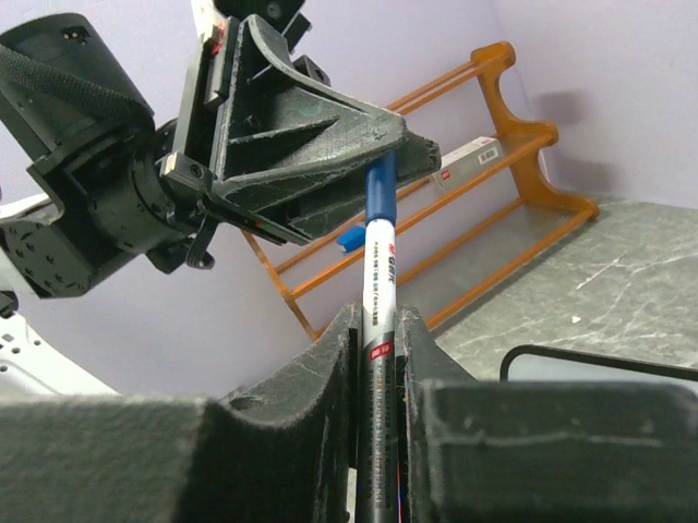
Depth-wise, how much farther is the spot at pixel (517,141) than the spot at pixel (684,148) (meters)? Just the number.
0.155
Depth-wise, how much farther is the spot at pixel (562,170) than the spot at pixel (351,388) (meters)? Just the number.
0.753
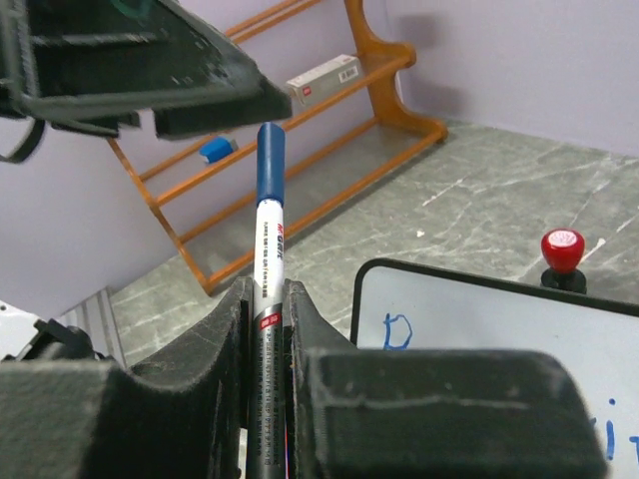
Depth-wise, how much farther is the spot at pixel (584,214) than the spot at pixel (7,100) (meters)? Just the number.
0.355
